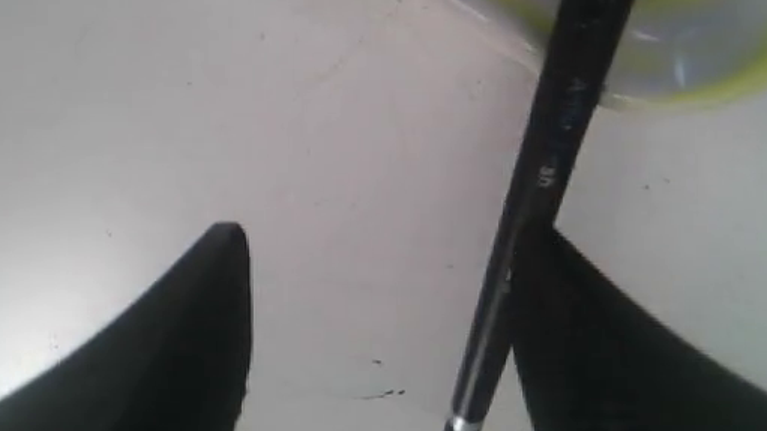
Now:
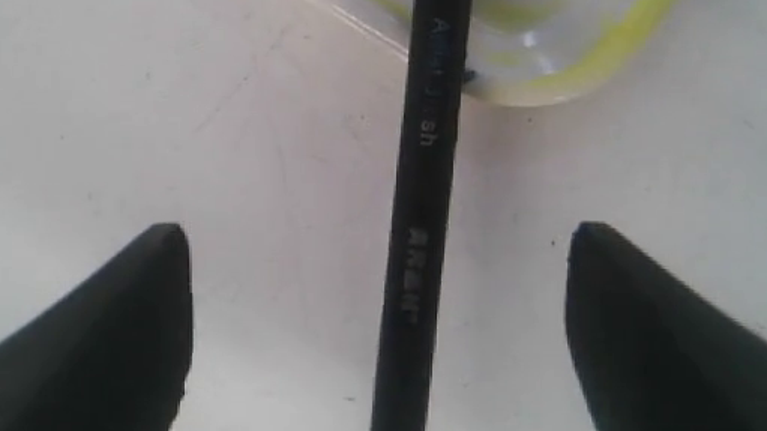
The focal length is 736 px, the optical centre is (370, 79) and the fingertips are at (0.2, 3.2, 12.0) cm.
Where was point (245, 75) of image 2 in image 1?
[354, 43]
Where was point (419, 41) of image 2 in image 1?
[550, 93]
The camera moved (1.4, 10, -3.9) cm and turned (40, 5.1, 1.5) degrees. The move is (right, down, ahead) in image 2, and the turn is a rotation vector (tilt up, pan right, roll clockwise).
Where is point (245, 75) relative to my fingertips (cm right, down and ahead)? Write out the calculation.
Same point in image 1: (354, 43)
Lens distortion: small
With the camera's turn undone = (354, 43) rotated by (-40, -5.1, -1.5) degrees = (280, 642)
Disparity in y = 642 - 75 = 567 px
Pixels from centre = 642 - 79 = 563 px
Depth = (focal length * move down - pixels from centre * move ahead) / disparity = (736 * 10 - 563 * (-3.9)) / 567 = (7360 - (-2195.7)) / 567 = 9555.7 / 567 = 16.9 cm
Right of the camera = (x - centre x) * depth / focal length = (245 - 370) * 16.9 / 736 = -2.9 cm
Down from the camera = (y - centre y) * depth / focal length = (75 - 79) * 16.9 / 736 = -0.1 cm
Offset = (right, down, depth) - fingertips = (-2.9, -0.1, 16.9) - (0.2, 3.2, 12.0) = (-3.1, -3.3, 4.9) cm
Would the fingertips close on that exact spot? no
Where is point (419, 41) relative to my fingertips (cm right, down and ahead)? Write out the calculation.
Same point in image 1: (550, 93)
Lens distortion: small
With the camera's turn undone = (550, 93) rotated by (-40, -5.1, -1.5) degrees = (533, 707)
Disparity in y = 707 - 41 = 666 px
Pixels from centre = 707 - 79 = 628 px
Depth = (focal length * move down - pixels from centre * move ahead) / disparity = (736 * 10 - 628 * (-3.9)) / 666 = (7360 - (-2449.2)) / 666 = 9809.2 / 666 = 14.7 cm
Right of the camera = (x - centre x) * depth / focal length = (419 - 370) * 14.7 / 736 = 1.0 cm
Down from the camera = (y - centre y) * depth / focal length = (41 - 79) * 14.7 / 736 = -0.8 cm
Offset = (right, down, depth) - fingertips = (1.0, -0.8, 14.7) - (0.2, 3.2, 12.0) = (0.8, -4.0, 2.7) cm
Would the fingertips close on that exact spot? no
